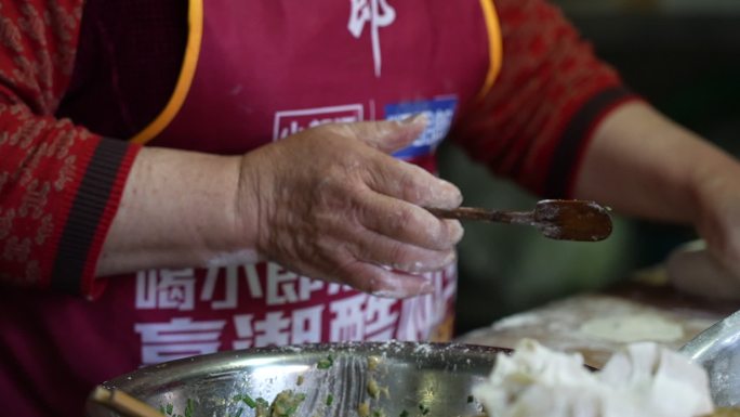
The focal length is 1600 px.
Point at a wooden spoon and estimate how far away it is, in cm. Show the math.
Pixel: (546, 219)
Opposite edges: (427, 208), (609, 223)
Apparent span = √((609 - 427)² + (223 - 208)²) = 183 px
Actual span ≈ 12.0 cm
Depth = focal length · actual span / apparent span = 1600 · 12.0 / 183 = 104.9 cm
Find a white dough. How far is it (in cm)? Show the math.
Pixel: (633, 328)
Opposite edges: (581, 327), (683, 329)
Apparent span = √((683 - 581)² + (329 - 327)²) = 102 px
Actual span ≈ 8.9 cm
Depth = focal length · actual span / apparent span = 1600 · 8.9 / 102 = 139.6 cm
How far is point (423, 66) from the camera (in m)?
1.324
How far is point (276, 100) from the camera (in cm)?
122.8
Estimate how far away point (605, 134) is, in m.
1.498
